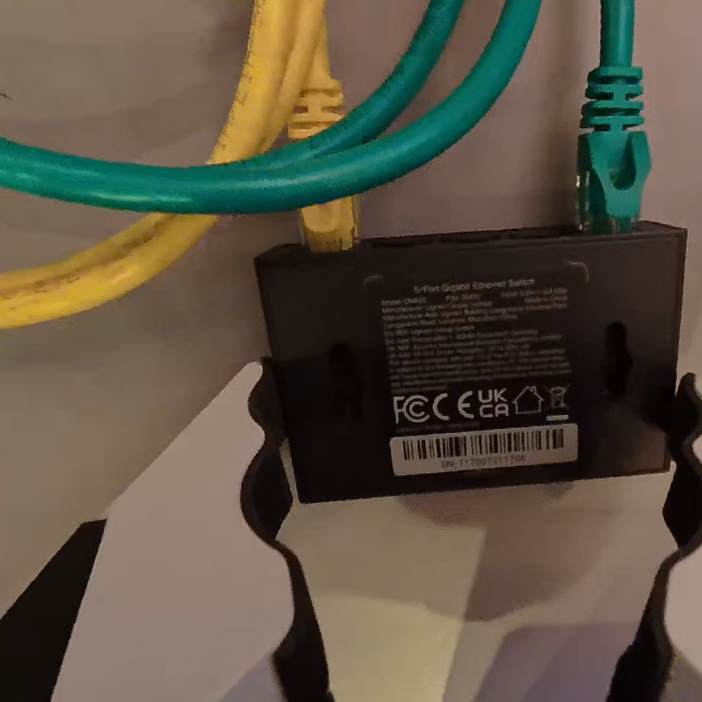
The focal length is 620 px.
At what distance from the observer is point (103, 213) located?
0.526ft

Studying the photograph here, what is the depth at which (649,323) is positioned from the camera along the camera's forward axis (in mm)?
118

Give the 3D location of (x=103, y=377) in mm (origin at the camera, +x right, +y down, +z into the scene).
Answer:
(-56, 9, 168)

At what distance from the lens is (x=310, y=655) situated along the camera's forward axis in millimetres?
74

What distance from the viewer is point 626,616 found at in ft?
0.512

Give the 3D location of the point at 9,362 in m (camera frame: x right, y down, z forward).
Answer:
(-0.078, 0.005, 0.171)

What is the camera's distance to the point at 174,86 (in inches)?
6.01

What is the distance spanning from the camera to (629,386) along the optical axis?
0.121 metres

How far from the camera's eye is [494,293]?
4.75 inches

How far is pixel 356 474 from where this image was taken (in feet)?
0.436

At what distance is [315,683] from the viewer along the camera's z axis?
0.077m
